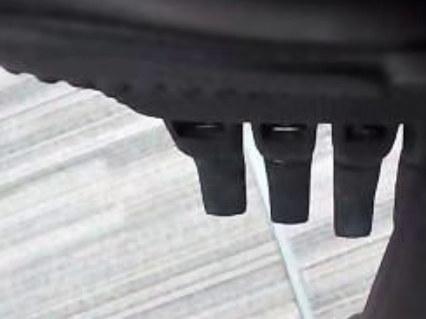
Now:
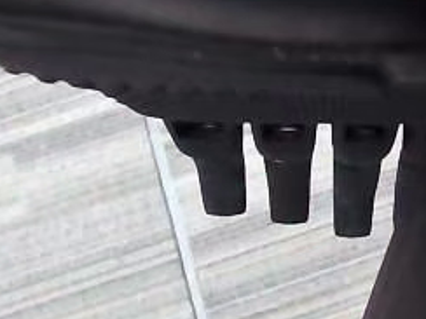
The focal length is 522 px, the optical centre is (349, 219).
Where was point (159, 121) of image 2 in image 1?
moved
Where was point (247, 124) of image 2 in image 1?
on the gripper
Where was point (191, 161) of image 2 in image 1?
moved
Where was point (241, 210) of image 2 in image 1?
on the gripper
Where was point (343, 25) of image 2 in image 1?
on the gripper
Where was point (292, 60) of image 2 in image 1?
on the gripper
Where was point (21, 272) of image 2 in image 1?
moved
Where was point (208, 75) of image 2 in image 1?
on the gripper
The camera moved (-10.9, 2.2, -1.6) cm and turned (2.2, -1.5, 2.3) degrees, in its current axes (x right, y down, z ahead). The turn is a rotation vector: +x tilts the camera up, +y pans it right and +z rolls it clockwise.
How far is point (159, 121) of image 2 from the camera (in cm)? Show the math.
In image 1: it moved, so can't triangulate
Depth ≈ 6.6 cm
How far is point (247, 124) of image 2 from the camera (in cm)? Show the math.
In image 1: it moves with the camera, so can't triangulate
Depth ≈ 7.5 cm
